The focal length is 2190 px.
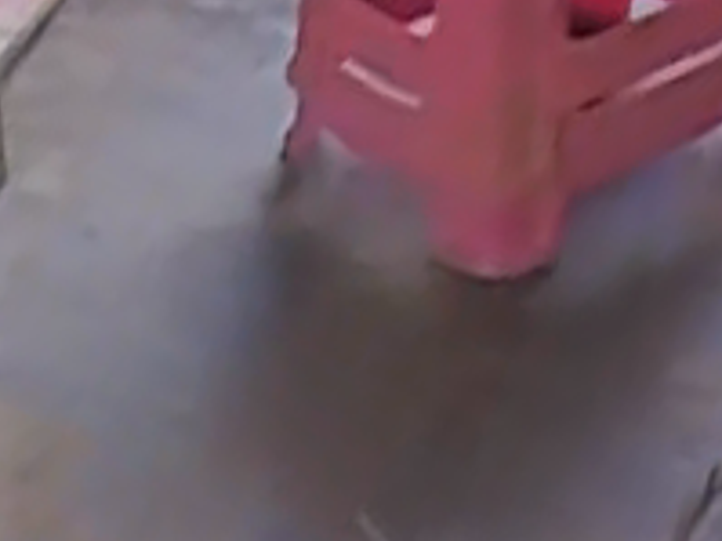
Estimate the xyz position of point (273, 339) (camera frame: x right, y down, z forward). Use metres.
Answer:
(-0.065, 0.051, 1.635)

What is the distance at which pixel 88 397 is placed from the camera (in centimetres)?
155.4

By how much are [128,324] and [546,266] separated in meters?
0.345

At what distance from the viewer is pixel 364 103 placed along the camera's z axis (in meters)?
1.806

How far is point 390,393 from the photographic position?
5.407ft

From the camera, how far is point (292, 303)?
1655 millimetres

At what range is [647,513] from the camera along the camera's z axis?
1652 millimetres

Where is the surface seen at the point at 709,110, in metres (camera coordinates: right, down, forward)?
(0.288, -0.132, 1.804)

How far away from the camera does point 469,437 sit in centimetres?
164.9

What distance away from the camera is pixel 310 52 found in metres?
1.882

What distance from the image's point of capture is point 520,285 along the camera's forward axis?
1742 millimetres

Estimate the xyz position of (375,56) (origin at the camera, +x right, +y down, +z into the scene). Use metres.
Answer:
(0.012, -0.175, 1.784)

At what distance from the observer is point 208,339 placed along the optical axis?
1626mm
